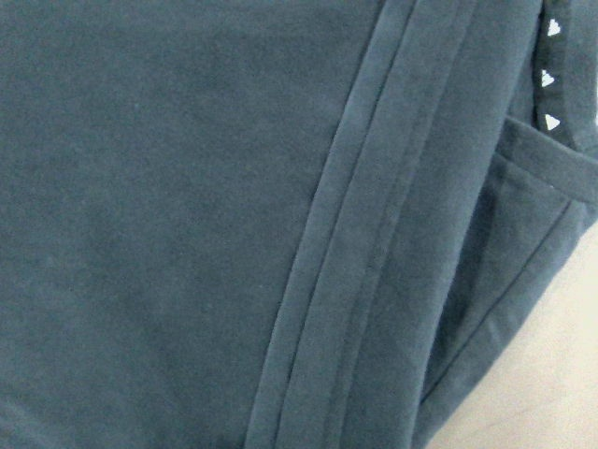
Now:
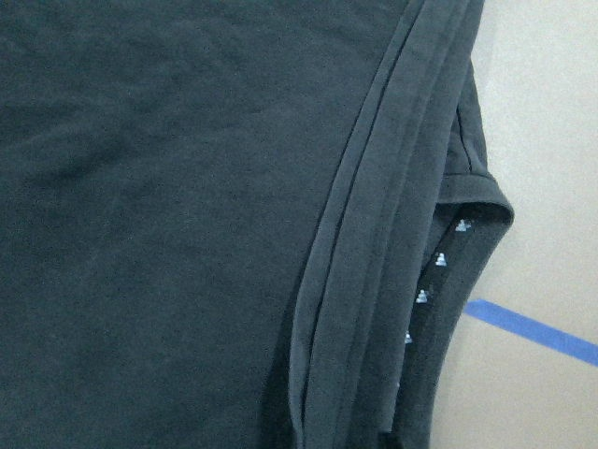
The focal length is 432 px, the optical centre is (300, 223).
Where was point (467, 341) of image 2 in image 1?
out of view
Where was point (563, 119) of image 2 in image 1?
out of view
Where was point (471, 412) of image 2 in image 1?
out of view
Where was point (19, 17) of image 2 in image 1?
out of view
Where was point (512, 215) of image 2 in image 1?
out of view
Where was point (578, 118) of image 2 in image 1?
out of view
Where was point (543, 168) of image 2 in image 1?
out of view
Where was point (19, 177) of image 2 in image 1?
out of view
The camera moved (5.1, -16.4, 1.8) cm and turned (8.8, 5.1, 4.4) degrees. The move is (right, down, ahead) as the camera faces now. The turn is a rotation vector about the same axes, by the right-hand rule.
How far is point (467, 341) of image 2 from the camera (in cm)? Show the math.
In image 1: out of view, so can't triangulate
Depth ≈ 20.3 cm
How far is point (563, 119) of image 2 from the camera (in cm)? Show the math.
In image 1: out of view, so can't triangulate
Depth ≈ 24.4 cm
